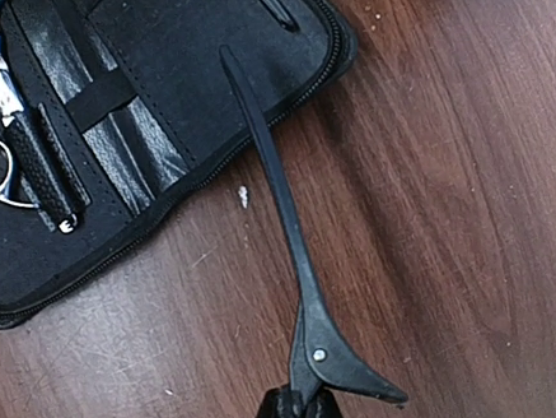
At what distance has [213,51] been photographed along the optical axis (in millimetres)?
171

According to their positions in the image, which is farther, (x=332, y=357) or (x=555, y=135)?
(x=555, y=135)

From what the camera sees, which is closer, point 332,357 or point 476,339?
point 332,357

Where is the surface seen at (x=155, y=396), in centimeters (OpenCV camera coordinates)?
(-5.5, 8.5, 17.7)

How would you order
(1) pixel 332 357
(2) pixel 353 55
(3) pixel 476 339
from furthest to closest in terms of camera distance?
(3) pixel 476 339 > (2) pixel 353 55 > (1) pixel 332 357

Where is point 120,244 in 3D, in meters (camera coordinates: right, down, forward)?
(-0.065, 0.015, 0.171)

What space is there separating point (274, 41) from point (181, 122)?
0.169 feet

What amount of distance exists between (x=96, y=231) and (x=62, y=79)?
72 mm

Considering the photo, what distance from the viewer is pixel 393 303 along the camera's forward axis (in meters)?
0.189

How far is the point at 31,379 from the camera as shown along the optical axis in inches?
6.80

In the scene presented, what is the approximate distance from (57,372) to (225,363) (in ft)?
0.263

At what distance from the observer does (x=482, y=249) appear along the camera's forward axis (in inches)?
7.63

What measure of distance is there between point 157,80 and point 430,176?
13.2 centimetres

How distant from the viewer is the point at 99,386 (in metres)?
0.176

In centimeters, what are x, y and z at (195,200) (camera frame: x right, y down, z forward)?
(-3.6, -0.3, 18.5)

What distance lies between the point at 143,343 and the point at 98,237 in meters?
0.050

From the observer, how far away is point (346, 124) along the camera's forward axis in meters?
0.193

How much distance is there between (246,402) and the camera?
0.180m

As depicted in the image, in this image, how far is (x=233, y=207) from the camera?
18.6 centimetres

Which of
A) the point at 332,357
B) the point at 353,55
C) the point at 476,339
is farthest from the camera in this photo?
the point at 476,339

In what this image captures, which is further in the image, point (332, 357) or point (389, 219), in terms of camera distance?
point (389, 219)

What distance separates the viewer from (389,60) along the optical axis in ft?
0.648
